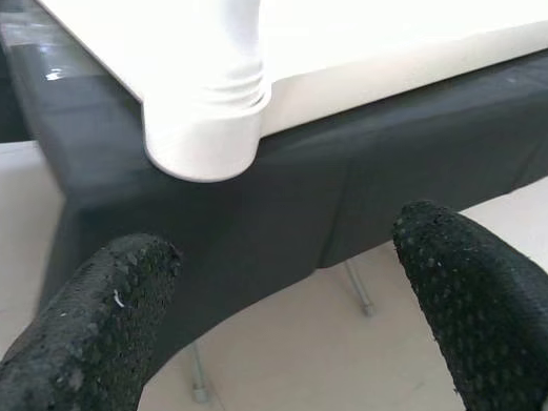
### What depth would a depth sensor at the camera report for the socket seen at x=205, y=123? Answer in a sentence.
In this image, the depth of the socket seen at x=205, y=123 is roughly 195 mm.

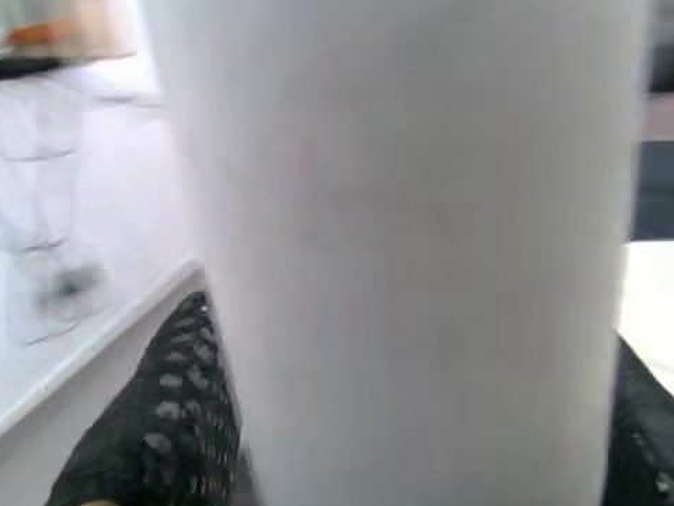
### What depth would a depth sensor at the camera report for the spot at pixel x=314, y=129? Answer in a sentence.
In this image, the depth of the spot at pixel x=314, y=129 is roughly 52 mm.

